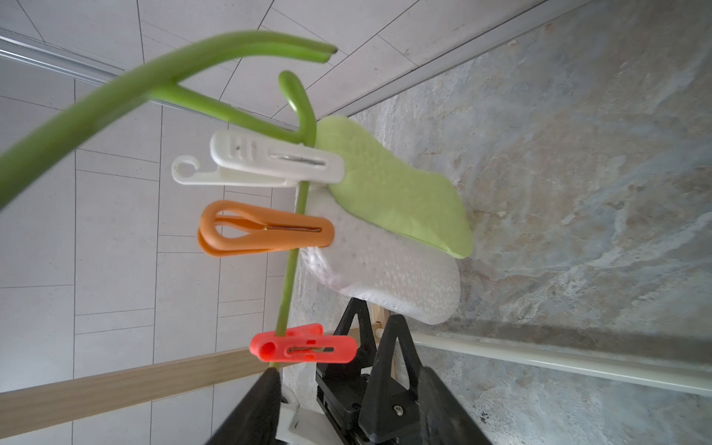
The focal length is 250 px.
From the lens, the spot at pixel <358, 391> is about 22.3 centimeters away.
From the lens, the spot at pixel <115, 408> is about 20.2 centimeters away.
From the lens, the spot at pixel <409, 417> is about 18.8 centimeters away.
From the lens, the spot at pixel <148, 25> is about 35.6 centimeters away.
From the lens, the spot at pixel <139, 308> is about 56.6 centimeters away.
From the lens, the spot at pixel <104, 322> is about 53.5 centimeters away.
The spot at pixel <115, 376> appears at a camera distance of 21.0 centimeters.
